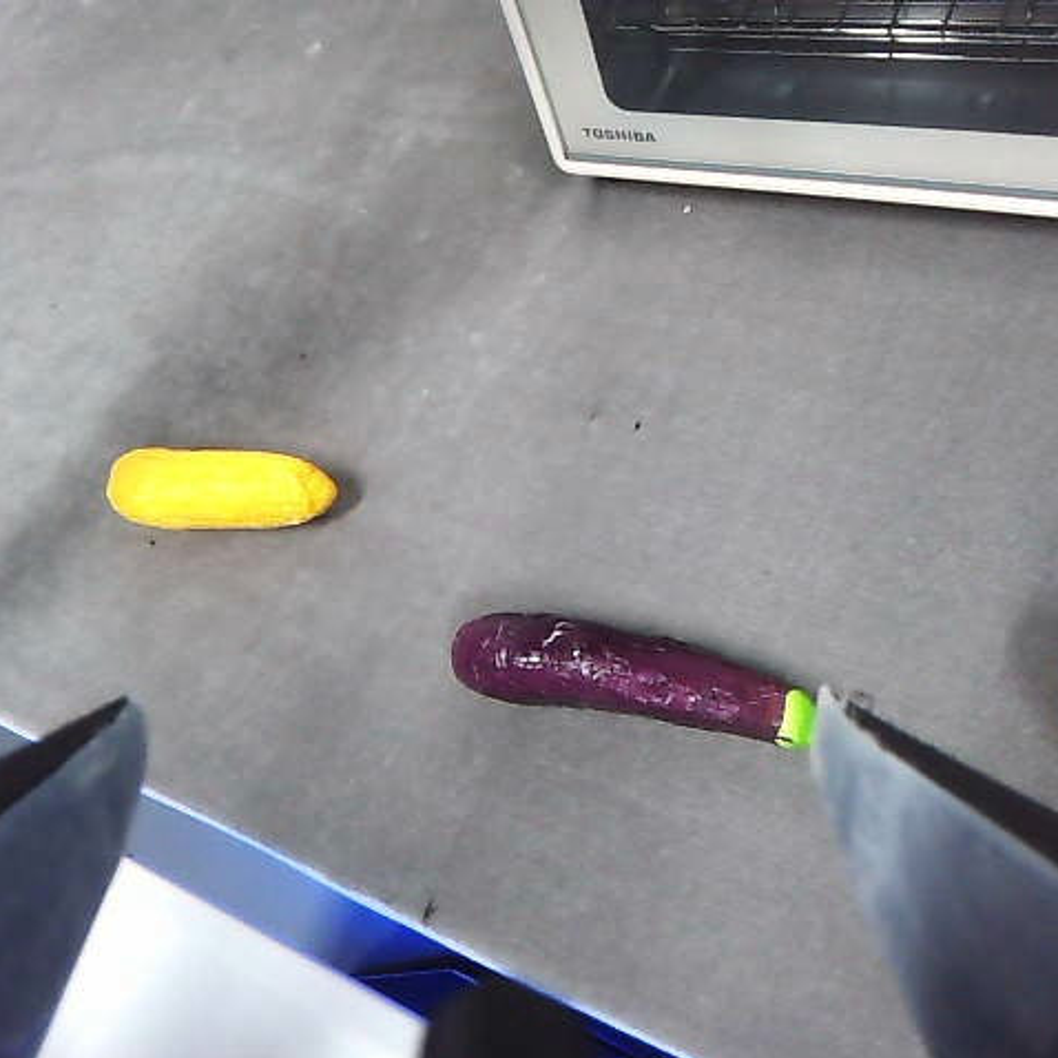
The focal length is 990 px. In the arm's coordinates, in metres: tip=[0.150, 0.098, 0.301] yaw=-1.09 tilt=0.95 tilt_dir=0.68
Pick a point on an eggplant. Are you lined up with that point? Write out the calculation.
Eggplant: at (620, 673)
Spot straight below the gripper: (690, 993)
Gap right in the image ≈ -0.012 m
Gap up in the image ≈ 0.112 m
Image right, in the arm's axes = (cos(yaw), sin(yaw)) = (cos(-1.09), sin(-1.09)) = (0.462, -0.887)
Image up, in the arm's axes = (-sin(yaw), cos(yaw)) = (0.887, 0.462)
Move = gap right × image right + gap up × image up = -0.012 × (0.462, -0.887) + 0.112 × (0.887, 0.462) = (0.094, 0.062) m
New position = tip + move = (0.150, 0.098) + (0.094, 0.062) = (0.244, 0.160) m
Length of the move = √(0.094² + 0.062²) = 0.113 m
Lined up (within 0.02 m)? 0.113 ≥ 0.02, so no
